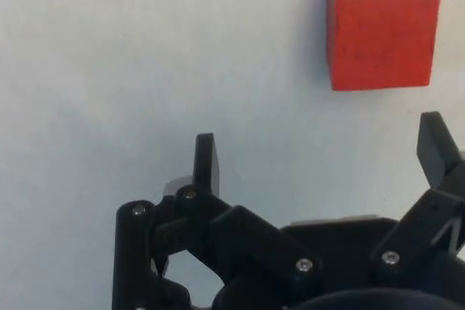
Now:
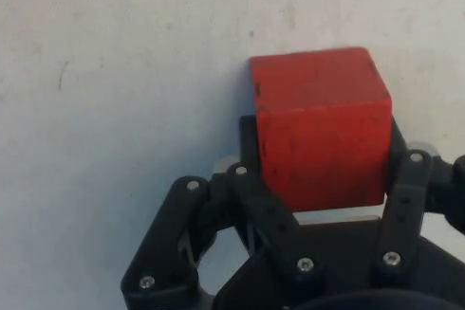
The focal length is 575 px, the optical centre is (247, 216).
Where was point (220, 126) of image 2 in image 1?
[311, 26]
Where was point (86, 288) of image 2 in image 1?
[184, 169]
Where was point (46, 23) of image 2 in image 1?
out of view
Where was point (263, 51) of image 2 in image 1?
out of view
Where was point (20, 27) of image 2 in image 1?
out of view
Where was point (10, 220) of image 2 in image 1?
[135, 98]
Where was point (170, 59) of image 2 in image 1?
out of view
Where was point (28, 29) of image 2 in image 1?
out of view
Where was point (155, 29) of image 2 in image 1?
out of view
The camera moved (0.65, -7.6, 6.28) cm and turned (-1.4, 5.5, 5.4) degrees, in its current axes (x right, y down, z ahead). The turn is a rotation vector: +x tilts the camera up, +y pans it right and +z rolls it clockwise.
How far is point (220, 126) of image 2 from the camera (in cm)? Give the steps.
Match in image 1: (311, 26)
Lens distortion: small
Corrected for the turn = (311, 26) rotated by (1.4, -5.5, -5.4) degrees = (237, 9)
Disparity in y = 9 - 126 = -117 px
Pixels from centre = 9 - 216 = -207 px
Depth = (focal length · move down - pixels from centre · move ahead) / disparity = (575 · (-7.6) - (-207) · 6.28) / (-117) = (-4370 - (-1299.96)) / (-117) = -3070.04 / (-117) = 26.2 cm
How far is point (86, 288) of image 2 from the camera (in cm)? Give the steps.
Match in image 1: (184, 169)
Lens distortion: small
Corrected for the turn = (184, 169) rotated by (1.4, -5.5, -5.4) degrees = (122, 163)
Disparity in y = 163 - 288 = -125 px
Pixels from centre = 163 - 216 = -53 px
Depth = (focal length · move down - pixels from centre · move ahead) / disparity = (575 · (-7.6) - (-53) · 6.28) / (-125) = (-4370 - (-332.84)) / (-125) = -4037.16 / (-125) = 32.3 cm
